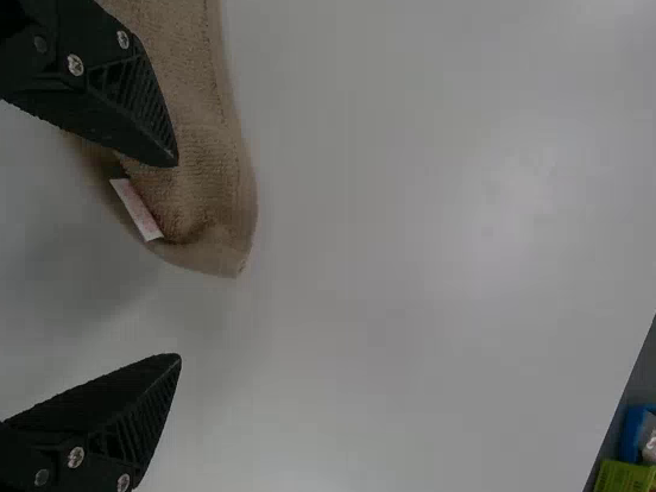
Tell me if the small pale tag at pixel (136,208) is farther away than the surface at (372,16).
no
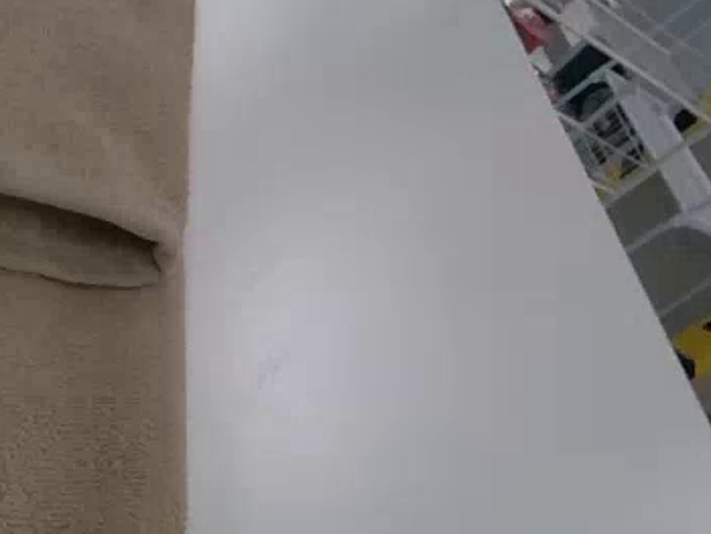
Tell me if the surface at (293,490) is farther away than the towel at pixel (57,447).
yes
